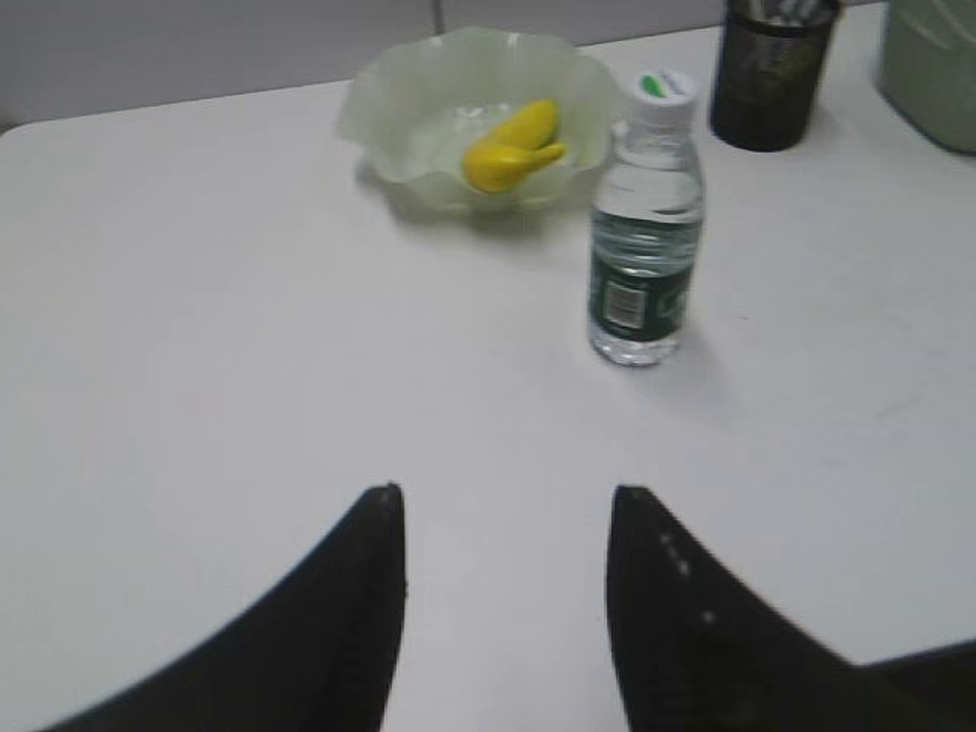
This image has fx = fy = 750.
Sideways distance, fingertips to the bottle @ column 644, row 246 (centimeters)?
right by 7.5 cm

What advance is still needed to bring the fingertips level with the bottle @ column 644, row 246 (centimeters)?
about 27.8 cm

